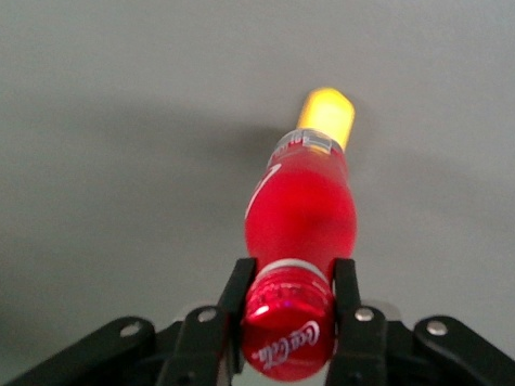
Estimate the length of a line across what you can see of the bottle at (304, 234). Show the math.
Physical size ≈ 4.5 cm
Edge pixels: (245, 232), (355, 236)
Size in pixels = √((355 − 245)² + (236 − 232)²) = 110 px
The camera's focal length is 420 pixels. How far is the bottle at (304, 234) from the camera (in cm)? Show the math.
Distance = focal length × physical size ÷ size in pixels = 420 × 4.5 ÷ 110 = 17.2 cm
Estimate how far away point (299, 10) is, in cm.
38.2
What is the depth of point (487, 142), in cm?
41.1
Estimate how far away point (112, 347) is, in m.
0.096
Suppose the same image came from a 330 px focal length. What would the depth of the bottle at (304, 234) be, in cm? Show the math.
Distance = focal length × physical size ÷ size in pixels = 330 × 4.5 ÷ 110 = 13.5 cm
